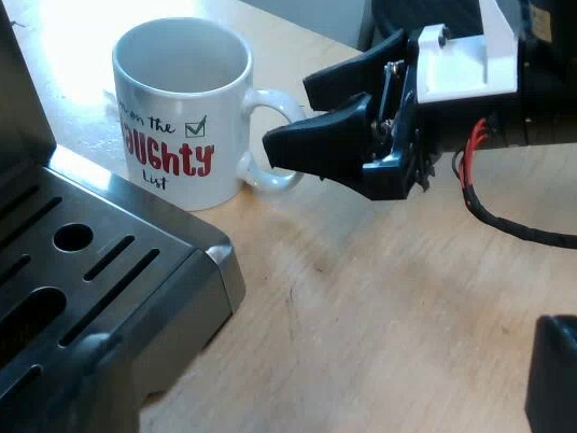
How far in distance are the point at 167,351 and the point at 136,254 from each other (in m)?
0.050

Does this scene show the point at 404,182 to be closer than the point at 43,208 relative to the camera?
Yes

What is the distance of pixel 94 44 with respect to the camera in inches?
21.45

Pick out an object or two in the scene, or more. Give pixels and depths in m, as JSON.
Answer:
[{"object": "white mug", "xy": [181, 115], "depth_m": 0.367}, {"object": "espresso machine", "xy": [69, 277], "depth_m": 0.314}]

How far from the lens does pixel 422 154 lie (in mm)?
349

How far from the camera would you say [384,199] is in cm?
32.5

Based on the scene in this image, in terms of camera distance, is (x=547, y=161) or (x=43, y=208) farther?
(x=547, y=161)

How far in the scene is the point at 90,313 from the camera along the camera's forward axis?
301mm

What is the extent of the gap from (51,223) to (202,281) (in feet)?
0.272

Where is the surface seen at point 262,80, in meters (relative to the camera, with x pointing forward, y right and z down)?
(0.535, -0.021, -0.111)

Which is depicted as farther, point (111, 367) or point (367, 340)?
point (367, 340)

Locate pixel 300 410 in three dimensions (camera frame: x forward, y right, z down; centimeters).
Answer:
(34.0, 0.6, 10.2)

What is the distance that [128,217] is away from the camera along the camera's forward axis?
0.344 meters

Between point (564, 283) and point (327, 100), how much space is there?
0.631 feet

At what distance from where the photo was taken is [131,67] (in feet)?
1.305

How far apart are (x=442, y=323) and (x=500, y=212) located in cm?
11.2

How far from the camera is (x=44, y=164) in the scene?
1.200 ft

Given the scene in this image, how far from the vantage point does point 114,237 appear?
333 mm
